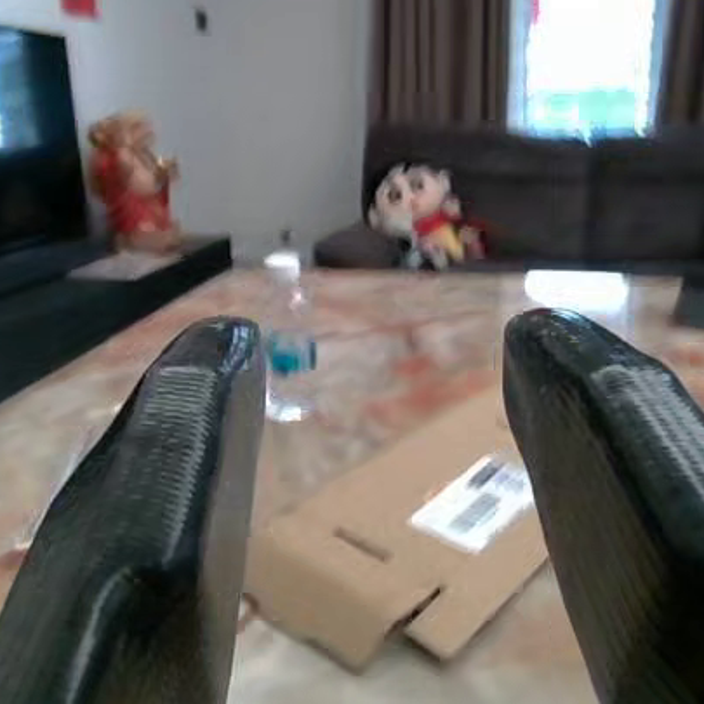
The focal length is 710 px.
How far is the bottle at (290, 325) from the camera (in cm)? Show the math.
Physical size ~ 3.7 cm
Endpoints: (265, 325), (310, 325)
Apparent size = 310 - 265 = 45 px
Depth = focal length * physical size / apparent size = 710 * 3.7 / 45 = 58.4 cm
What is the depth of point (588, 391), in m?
0.07
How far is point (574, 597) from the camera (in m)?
0.08
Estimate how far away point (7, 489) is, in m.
0.50
